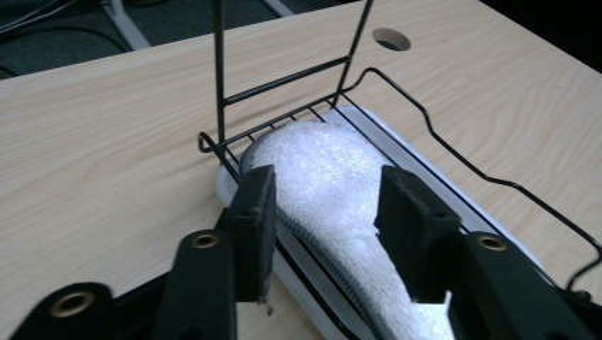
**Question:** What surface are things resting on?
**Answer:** They are on a light wood-grain tabletop.

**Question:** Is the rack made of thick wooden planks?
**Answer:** No, it's thin wire.

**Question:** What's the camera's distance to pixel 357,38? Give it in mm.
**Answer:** 208

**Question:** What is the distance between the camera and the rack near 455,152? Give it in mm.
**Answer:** 267

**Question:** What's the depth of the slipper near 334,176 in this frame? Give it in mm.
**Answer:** 173

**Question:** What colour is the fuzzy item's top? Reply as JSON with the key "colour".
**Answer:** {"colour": "white"}

